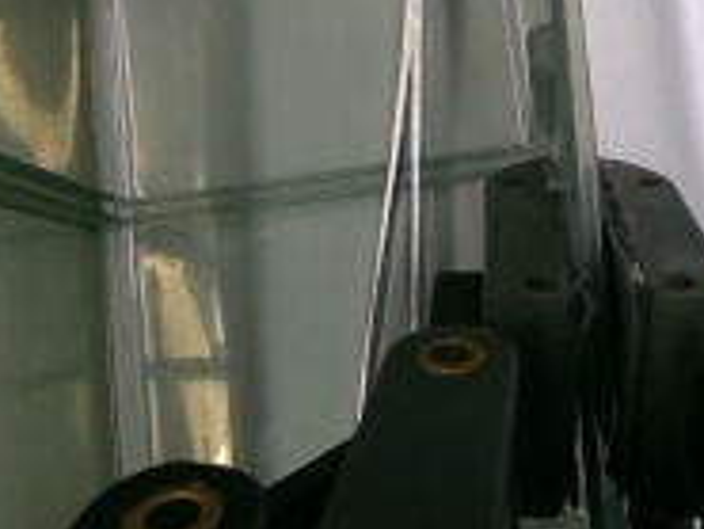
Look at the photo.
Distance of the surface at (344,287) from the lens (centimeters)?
12.0 centimeters
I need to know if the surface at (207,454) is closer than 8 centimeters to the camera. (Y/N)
N
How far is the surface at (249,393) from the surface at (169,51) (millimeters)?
53 millimeters
